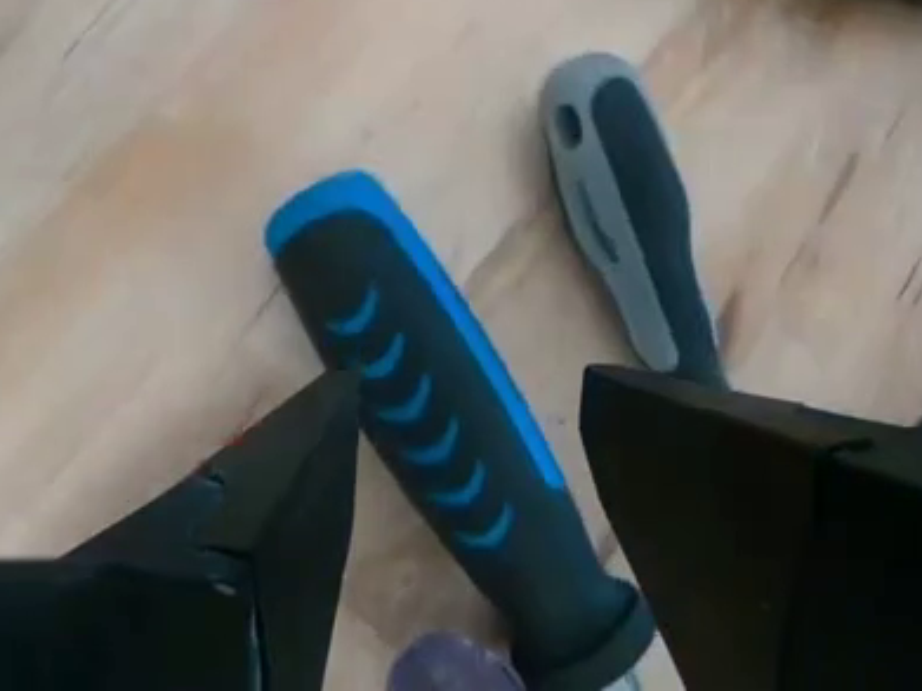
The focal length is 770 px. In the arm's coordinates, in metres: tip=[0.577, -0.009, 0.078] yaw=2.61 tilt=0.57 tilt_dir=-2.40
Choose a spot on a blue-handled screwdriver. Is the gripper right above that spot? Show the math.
Blue-handled screwdriver: at (430, 409)
Going straight down, the gripper lands at: (411, 411)
Error right in the picture ≈ 0.004 m
Error up in the picture ≈ 0.001 m
Picture right, in the arm's axes = (cos(yaw), sin(yaw)) = (cos(2.61), sin(2.61)) = (-0.862, 0.507)
Picture up, in the arm's axes = (-sin(yaw), cos(yaw)) = (-0.507, -0.862)
Move = error right × picture right + error up × picture up = 0.004 × (-0.862, 0.507) + 0.001 × (-0.507, -0.862) = (-0.004, 0.001) m
New position = tip + move = (0.577, -0.009) + (-0.004, 0.001) = (0.573, -0.008) m
Distance to move = √((-0.004)² + 0.001²) = 0.004 m
Lined up (within 0.02 m)? 0.004 < 0.02, so yes
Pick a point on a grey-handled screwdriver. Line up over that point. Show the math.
Grey-handled screwdriver: at (630, 232)
Going straight down, the gripper lands at: (411, 411)
Error right in the picture ≈ 0.054 m
Error up in the picture ≈ 0.042 m
Picture right, in the arm's axes = (cos(yaw), sin(yaw)) = (cos(2.61), sin(2.61)) = (-0.862, 0.507)
Picture up, in the arm's axes = (-sin(yaw), cos(yaw)) = (-0.507, -0.862)
Move = error right × picture right + error up × picture up = 0.054 × (-0.862, 0.507) + 0.042 × (-0.507, -0.862) = (-0.068, -0.009) m
New position = tip + move = (0.577, -0.009) + (-0.068, -0.009) = (0.509, -0.018) m
Distance to move = √((-0.068)² + (-0.009)²) = 0.069 m
Lined up before the move (within 0.02 m)? 0.069 ≥ 0.02, so no
